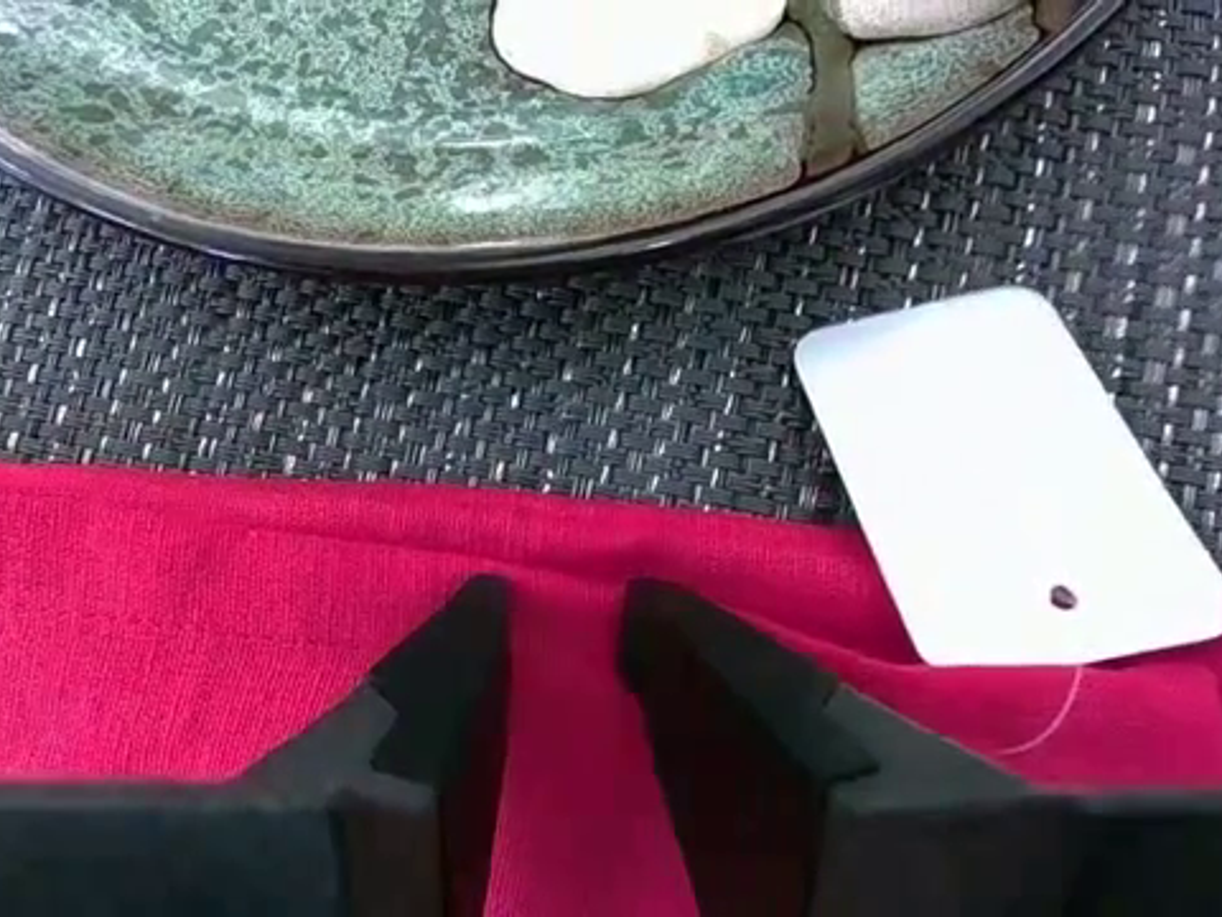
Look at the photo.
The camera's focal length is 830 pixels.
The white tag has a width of 0.037 meters.
